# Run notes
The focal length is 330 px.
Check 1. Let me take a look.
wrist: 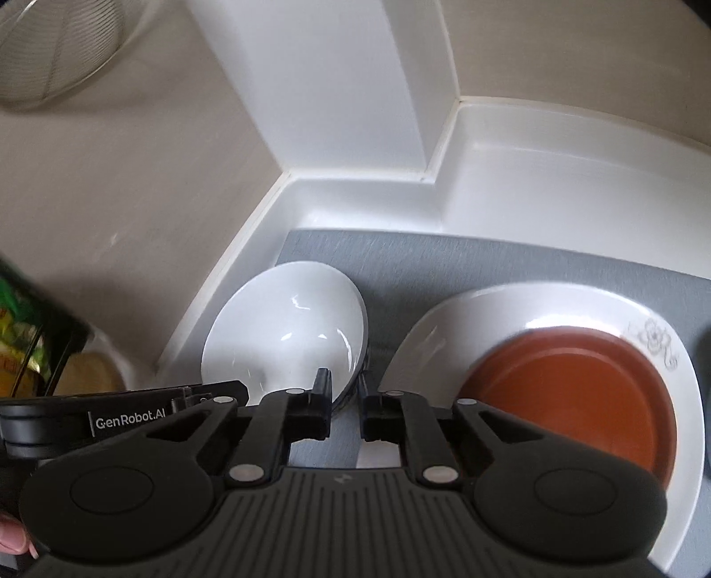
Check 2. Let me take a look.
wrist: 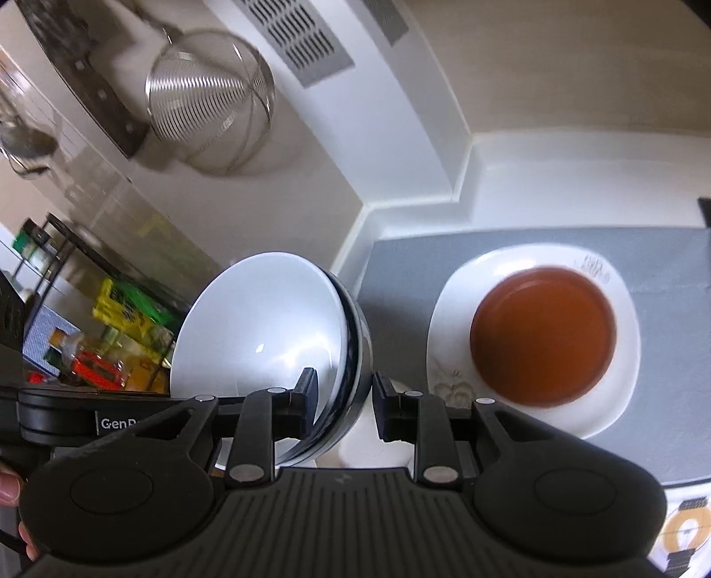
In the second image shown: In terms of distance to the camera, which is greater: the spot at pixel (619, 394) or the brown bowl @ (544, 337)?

brown bowl @ (544, 337)

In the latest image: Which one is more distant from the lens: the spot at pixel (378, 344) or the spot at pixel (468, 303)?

spot at pixel (378, 344)

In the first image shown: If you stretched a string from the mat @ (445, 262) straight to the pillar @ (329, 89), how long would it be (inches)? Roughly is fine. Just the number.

6

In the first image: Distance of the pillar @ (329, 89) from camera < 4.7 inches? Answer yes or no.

no

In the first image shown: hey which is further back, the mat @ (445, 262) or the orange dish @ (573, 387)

mat

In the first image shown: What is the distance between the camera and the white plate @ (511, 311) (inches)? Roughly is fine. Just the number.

7

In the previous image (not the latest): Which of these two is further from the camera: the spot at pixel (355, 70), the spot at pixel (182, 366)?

spot at pixel (182, 366)

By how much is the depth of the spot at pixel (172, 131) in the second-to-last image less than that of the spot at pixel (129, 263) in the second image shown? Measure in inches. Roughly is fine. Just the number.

10

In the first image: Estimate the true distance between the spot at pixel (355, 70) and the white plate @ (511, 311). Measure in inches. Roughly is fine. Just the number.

8

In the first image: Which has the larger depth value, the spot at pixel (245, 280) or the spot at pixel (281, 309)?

spot at pixel (245, 280)

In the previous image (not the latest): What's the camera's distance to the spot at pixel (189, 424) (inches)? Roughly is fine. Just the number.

3

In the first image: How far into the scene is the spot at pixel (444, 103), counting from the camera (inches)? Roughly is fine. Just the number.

10

